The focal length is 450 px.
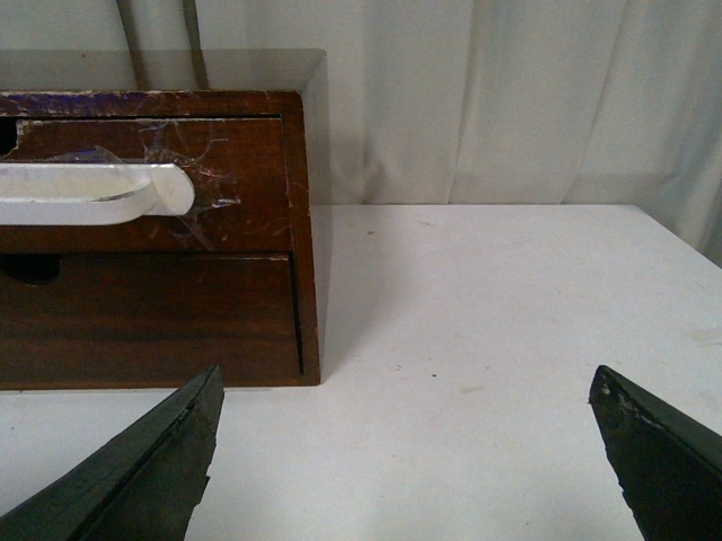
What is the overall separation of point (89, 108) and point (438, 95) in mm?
410

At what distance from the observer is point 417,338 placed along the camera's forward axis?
39.7 centimetres

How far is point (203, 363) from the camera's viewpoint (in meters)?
0.322

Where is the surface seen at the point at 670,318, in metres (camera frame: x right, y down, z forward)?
(0.294, 0.040, 0.423)

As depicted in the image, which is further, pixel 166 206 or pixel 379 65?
pixel 379 65

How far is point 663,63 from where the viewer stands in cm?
51.7

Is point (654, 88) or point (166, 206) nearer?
point (166, 206)

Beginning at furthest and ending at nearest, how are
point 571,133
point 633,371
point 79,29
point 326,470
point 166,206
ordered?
1. point 571,133
2. point 79,29
3. point 633,371
4. point 326,470
5. point 166,206

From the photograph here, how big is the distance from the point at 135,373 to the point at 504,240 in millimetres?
429

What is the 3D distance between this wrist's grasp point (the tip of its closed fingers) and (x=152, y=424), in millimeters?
50

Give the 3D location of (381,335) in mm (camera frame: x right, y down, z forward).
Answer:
(18, 53, 402)

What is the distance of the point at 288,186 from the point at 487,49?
14.99 inches

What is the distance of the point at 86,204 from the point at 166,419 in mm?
184

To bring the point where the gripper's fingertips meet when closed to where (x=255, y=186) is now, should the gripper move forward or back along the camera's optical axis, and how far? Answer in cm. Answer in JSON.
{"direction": "forward", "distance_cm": 15.3}

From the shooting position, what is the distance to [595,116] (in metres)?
0.555

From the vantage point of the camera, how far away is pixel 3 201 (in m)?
0.219

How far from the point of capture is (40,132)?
0.777ft

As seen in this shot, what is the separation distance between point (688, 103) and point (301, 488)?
61.9cm

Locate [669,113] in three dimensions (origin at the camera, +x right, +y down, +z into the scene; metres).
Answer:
(0.384, -0.203, 0.554)

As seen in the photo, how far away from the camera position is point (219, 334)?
0.306 metres

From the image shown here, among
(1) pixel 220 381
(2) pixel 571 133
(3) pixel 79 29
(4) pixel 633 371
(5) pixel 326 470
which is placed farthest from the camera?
(2) pixel 571 133

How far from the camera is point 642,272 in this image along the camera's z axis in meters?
0.496

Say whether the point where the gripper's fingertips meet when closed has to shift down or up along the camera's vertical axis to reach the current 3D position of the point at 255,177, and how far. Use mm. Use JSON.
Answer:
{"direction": "up", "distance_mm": 78}

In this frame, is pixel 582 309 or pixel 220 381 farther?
pixel 582 309

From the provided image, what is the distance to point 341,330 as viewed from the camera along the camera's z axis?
0.406 metres

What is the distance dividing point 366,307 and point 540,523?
0.781ft

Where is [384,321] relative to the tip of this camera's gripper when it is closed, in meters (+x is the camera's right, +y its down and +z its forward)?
(0.013, 0.020, 0.318)
